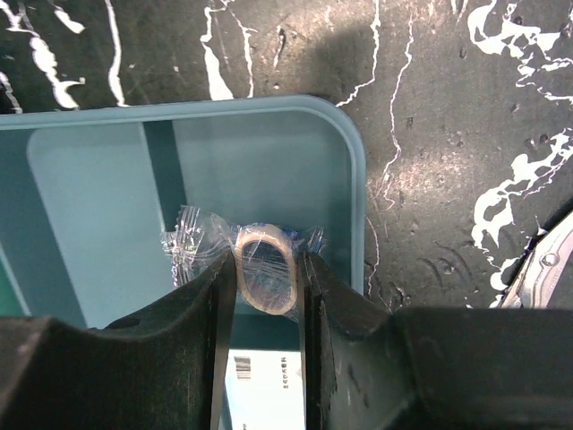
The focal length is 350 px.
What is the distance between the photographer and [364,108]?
0.451 feet

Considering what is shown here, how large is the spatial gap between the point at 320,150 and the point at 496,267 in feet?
0.313

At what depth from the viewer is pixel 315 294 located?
0.094 m

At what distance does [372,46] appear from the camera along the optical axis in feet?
0.422

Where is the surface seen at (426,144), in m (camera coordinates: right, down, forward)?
(0.056, -0.029, 0.140)

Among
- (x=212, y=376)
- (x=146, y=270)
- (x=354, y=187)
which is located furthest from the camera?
(x=146, y=270)

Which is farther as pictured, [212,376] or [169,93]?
[169,93]

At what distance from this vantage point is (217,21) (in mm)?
132

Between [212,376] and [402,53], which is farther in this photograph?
[402,53]

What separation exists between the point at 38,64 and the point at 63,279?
0.340 ft

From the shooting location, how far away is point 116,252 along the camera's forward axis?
17.5cm

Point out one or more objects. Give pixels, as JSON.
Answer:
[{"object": "teal tray", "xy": [351, 161]}]

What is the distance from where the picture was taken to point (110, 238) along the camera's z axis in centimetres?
17.3

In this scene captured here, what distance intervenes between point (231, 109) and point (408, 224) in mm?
90

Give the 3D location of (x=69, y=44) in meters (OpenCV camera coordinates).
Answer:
(-0.088, -0.070, 0.141)

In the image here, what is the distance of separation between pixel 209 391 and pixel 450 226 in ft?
0.391

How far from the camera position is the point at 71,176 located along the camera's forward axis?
0.533 feet

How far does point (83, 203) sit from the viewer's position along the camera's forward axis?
6.59 inches
